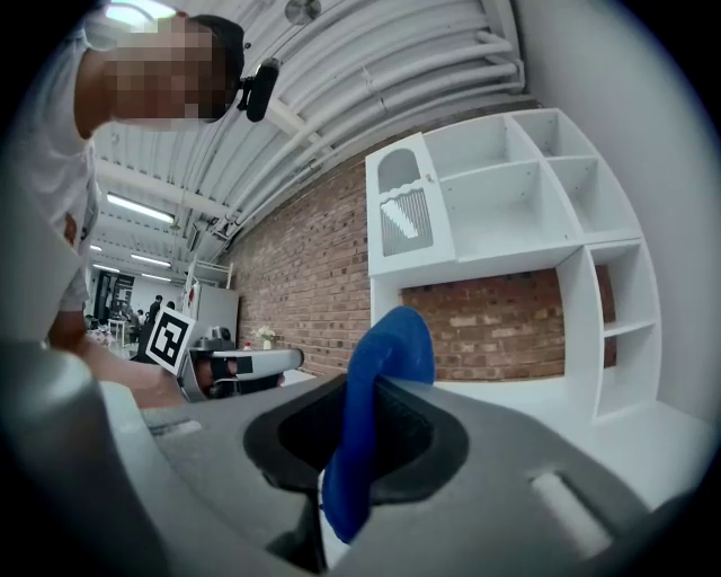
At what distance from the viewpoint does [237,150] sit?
4.683 feet

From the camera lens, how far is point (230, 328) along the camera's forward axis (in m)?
1.832

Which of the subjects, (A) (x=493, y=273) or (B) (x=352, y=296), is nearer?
(A) (x=493, y=273)

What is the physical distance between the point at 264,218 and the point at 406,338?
9.089 feet

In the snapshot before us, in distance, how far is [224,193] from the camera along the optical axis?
6.802 ft

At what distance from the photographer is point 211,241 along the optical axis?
270.4 cm

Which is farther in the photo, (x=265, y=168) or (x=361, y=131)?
(x=265, y=168)

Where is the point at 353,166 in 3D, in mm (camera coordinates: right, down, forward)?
(-68, -1078, 1327)

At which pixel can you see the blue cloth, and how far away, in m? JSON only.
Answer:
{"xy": [361, 411], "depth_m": 0.092}

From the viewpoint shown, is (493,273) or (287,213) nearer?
(493,273)

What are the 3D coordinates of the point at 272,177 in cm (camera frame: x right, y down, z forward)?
(-111.5, -138.1, 177.9)

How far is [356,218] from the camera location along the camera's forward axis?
1159 millimetres

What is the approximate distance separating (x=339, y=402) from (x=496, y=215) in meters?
0.899

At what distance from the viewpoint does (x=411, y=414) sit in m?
0.064

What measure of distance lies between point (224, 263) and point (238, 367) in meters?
4.084

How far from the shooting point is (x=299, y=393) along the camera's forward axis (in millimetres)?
74

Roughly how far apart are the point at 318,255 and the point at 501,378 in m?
1.367

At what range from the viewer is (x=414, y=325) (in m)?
0.120
